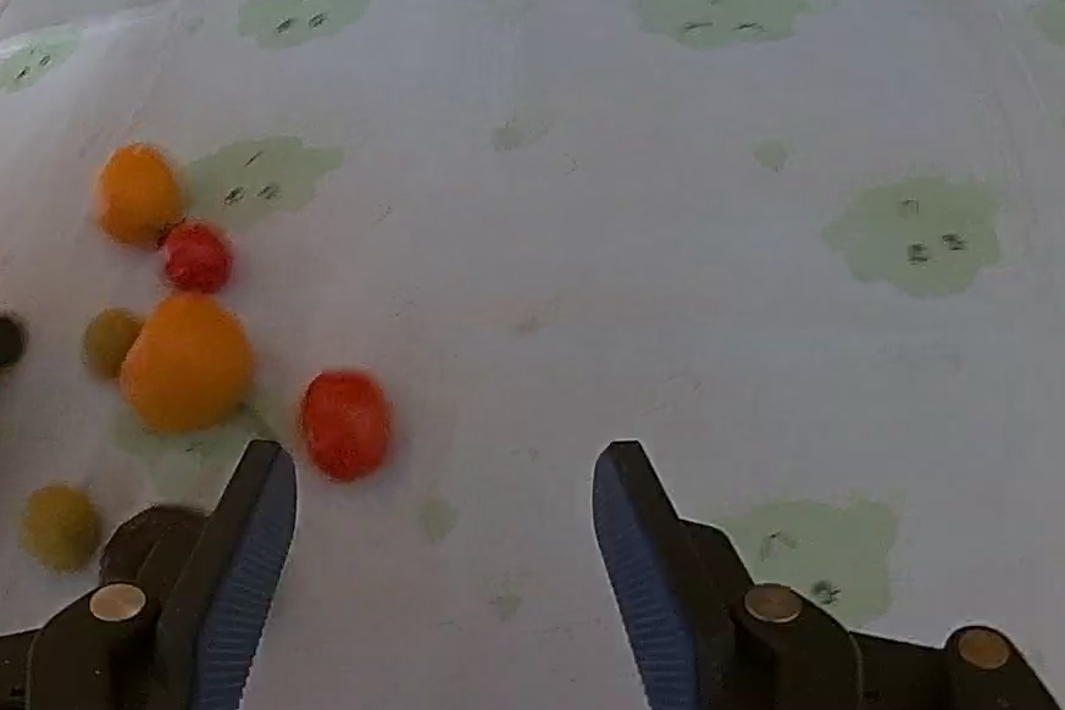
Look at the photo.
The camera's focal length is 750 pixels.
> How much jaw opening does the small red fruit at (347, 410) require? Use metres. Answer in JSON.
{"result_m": 0.024}
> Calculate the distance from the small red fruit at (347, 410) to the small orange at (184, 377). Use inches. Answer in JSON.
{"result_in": 1.9}
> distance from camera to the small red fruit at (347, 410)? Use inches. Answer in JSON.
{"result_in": 7.6}
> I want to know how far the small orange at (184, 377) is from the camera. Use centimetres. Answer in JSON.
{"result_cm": 20.1}
